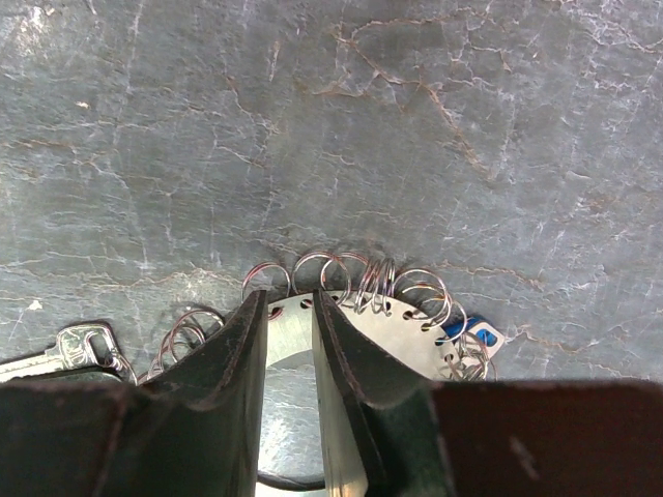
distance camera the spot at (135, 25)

12.7 cm

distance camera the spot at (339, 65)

14.8 cm

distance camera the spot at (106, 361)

16.5 cm

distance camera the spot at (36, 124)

12.9 cm

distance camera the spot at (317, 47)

14.4 cm

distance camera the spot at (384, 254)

18.2 cm

